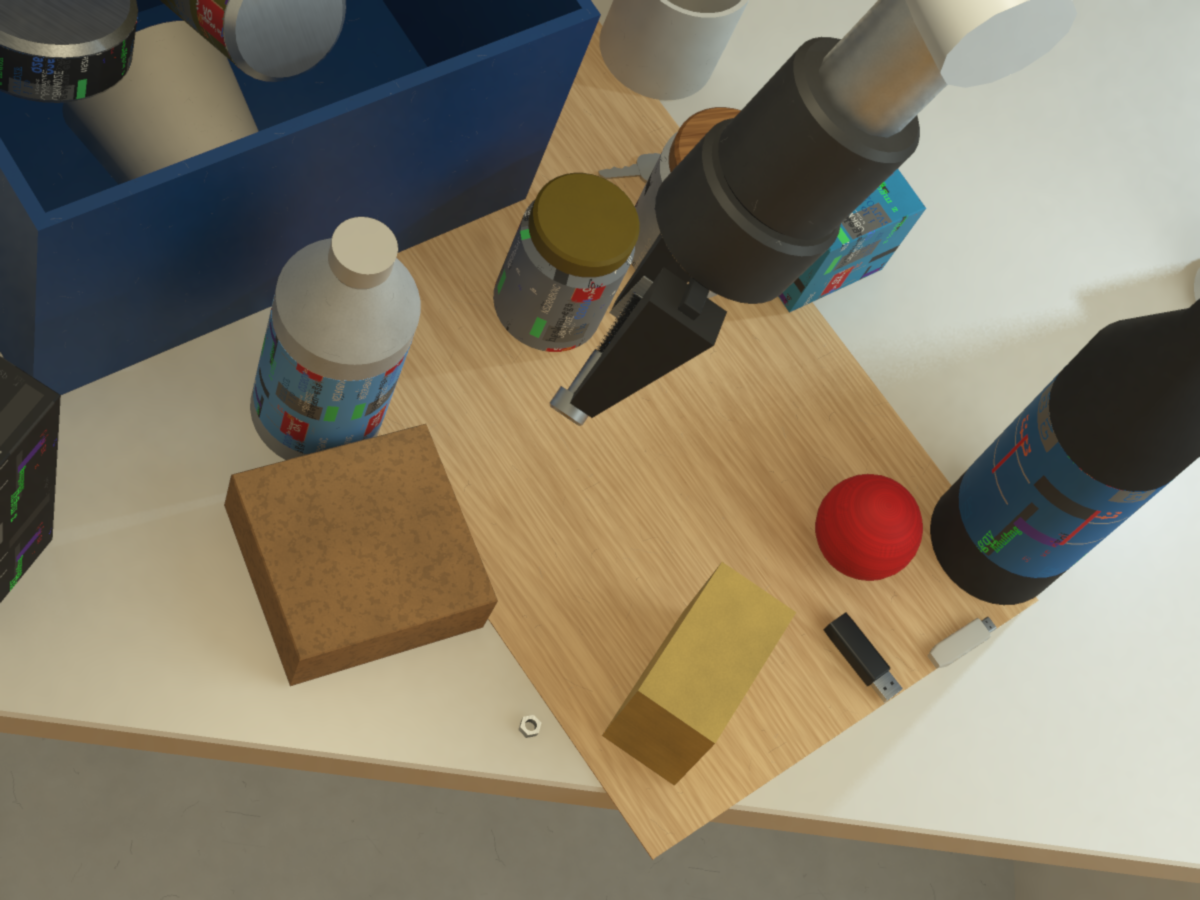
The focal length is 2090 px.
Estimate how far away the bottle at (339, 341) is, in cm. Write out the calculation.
True span ≈ 6.7 cm
Edges: (267, 324), (405, 357)
Apparent span = √((405 - 267)² + (357 - 324)²) = 142 px
Distance from the camera = focal length × true span / apparent span = 2090 × 6.7 / 142 = 98.6 cm
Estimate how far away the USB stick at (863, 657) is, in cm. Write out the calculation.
True span ≈ 4.9 cm
Edges: (834, 620), (893, 695)
Apparent span = √((893 - 834)² + (695 - 620)²) = 95 px
Distance from the camera = focal length × true span / apparent span = 2090 × 4.9 / 95 = 107.8 cm
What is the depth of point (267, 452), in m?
1.072
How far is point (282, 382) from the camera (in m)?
1.010
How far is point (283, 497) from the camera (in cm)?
102.0
